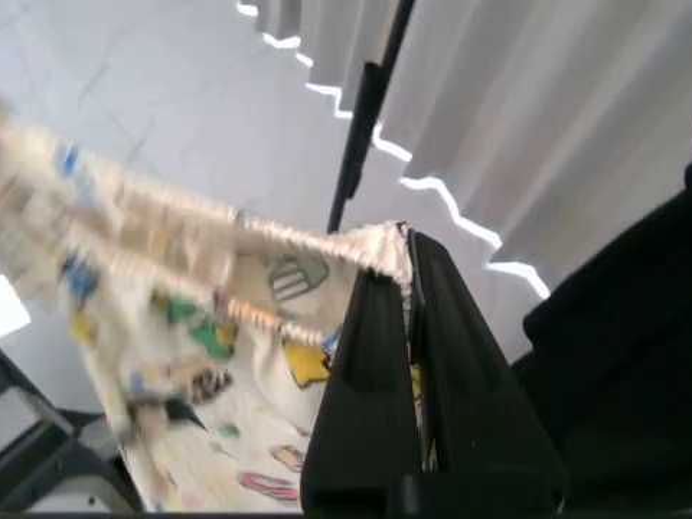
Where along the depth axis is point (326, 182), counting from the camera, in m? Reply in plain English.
The camera is 1.52 meters from point (326, 182).
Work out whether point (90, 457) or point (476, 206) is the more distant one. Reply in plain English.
The more distant is point (476, 206).
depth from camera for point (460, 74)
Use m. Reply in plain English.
I'd estimate 1.29 meters.
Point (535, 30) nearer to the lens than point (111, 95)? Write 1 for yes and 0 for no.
1
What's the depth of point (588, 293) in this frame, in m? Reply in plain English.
Somewhere near 0.58 meters.
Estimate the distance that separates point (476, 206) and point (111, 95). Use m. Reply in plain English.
I'd say 1.26 meters.
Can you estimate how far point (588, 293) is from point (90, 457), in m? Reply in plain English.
0.62 meters
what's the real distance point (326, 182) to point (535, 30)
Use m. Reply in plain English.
Around 0.73 meters, point to point.
